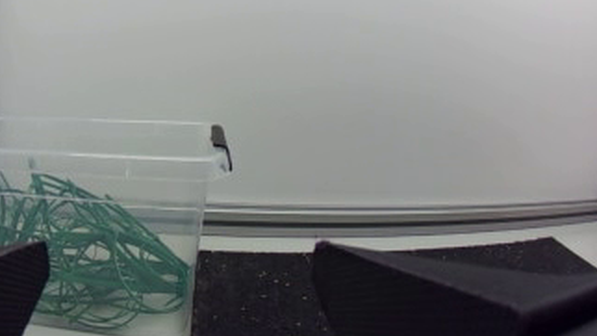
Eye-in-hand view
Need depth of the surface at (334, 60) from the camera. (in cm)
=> Roughly 62.9 cm.
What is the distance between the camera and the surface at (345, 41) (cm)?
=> Roughly 62.6 cm.
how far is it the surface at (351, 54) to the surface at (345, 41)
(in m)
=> Roughly 0.022 m.
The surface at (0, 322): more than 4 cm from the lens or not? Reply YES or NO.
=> YES.
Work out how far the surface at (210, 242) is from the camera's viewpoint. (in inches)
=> Roughly 22.5 in.
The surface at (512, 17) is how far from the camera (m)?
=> Roughly 0.681 m.
